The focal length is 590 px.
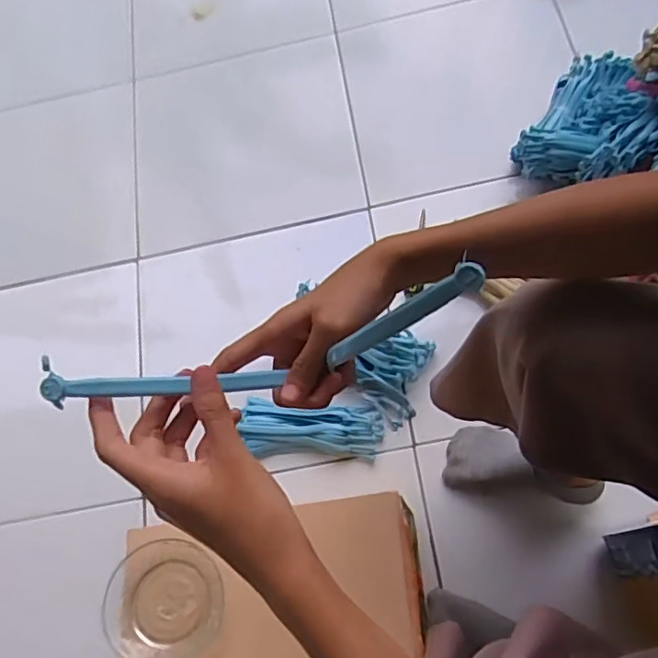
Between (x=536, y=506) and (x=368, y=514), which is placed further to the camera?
(x=536, y=506)

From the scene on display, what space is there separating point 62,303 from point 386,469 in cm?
60.6

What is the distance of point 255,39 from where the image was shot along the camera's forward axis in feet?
5.165

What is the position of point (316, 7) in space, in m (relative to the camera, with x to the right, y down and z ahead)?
(-0.026, -0.769, 1.479)

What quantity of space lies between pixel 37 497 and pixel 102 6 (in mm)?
933

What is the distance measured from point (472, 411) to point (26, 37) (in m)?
1.154

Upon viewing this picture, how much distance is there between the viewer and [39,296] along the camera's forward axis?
1017 mm

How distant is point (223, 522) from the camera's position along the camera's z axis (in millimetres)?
289

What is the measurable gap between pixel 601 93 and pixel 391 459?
1.973 ft

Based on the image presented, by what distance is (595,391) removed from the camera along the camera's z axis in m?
0.422

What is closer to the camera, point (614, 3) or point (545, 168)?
point (545, 168)

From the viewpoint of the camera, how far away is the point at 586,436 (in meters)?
0.443

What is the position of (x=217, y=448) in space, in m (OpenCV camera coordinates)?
(-0.056, 0.061, 0.300)

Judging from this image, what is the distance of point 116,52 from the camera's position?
1.222 metres

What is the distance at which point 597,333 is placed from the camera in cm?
40.2

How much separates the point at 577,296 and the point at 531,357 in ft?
0.172

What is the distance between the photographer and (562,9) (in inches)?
44.69

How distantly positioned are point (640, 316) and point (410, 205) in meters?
0.587

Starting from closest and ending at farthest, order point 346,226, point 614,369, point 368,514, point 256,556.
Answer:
1. point 256,556
2. point 614,369
3. point 368,514
4. point 346,226

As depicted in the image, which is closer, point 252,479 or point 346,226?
point 252,479

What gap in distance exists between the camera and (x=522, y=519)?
2.471ft

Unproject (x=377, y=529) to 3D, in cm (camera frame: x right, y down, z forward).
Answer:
(4.5, 18.6, 53.3)

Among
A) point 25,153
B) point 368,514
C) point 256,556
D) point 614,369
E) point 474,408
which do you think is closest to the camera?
point 256,556
